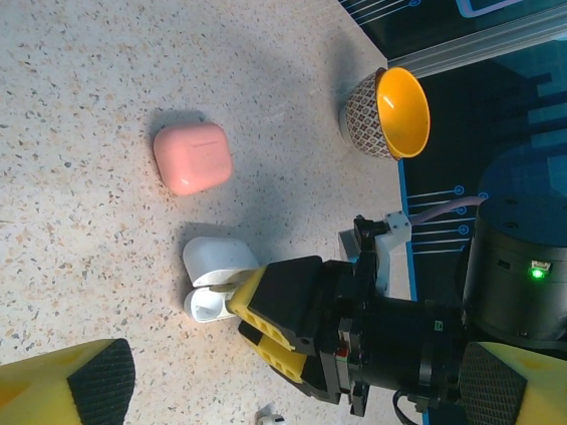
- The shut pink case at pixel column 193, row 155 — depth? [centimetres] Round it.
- 25 centimetres
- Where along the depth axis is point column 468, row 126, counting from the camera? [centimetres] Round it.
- 71 centimetres
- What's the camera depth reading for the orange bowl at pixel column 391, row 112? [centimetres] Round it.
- 52 centimetres
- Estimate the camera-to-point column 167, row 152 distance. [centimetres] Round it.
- 24 centimetres
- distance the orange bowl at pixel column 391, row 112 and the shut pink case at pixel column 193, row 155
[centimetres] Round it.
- 36 centimetres
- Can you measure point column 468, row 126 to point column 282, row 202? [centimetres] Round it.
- 51 centimetres
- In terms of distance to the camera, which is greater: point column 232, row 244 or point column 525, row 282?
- point column 232, row 244
